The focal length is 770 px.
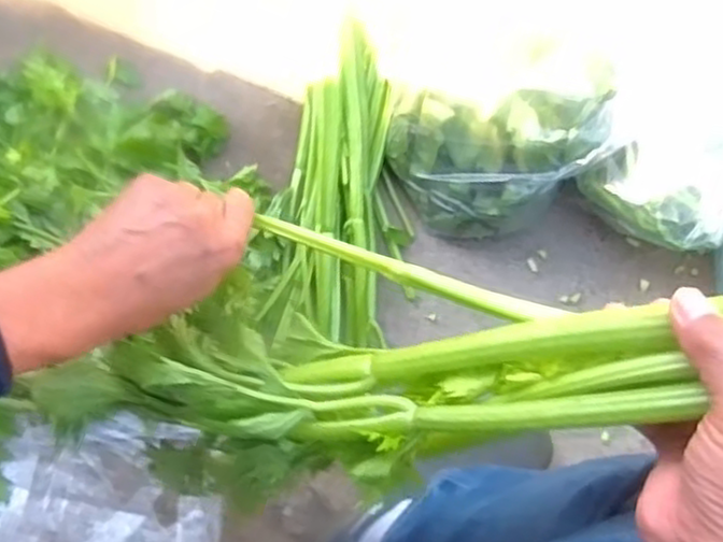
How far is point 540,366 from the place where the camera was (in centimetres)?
41.7

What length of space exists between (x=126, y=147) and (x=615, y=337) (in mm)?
631

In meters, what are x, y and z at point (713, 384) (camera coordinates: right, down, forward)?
(0.156, 0.050, 0.353)

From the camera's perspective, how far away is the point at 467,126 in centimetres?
87.1

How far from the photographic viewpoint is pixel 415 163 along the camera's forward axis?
89.2 cm

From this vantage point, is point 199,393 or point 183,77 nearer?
point 199,393

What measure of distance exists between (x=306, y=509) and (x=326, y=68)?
53.6 centimetres

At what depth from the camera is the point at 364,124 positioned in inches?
35.40

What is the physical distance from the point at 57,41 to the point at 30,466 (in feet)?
1.752

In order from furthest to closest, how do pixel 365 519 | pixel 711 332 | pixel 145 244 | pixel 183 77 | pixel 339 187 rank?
pixel 183 77 > pixel 339 187 > pixel 365 519 > pixel 145 244 > pixel 711 332

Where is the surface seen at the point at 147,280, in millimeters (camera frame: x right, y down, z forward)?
(-125, 5, 447)

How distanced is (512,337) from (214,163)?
1.995ft

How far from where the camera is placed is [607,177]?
87.0 cm

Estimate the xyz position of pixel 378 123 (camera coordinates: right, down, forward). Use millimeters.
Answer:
(20, -177, 911)

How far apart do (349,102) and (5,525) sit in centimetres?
57.9

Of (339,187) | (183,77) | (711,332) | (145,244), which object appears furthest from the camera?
(183,77)

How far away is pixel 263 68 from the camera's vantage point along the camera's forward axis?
98.7cm

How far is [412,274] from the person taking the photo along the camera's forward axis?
466mm

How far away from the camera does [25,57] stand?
0.968m

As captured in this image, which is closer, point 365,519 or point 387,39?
point 365,519

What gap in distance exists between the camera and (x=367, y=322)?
0.896 m

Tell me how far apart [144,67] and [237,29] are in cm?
13.1

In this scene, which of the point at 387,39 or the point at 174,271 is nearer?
the point at 174,271
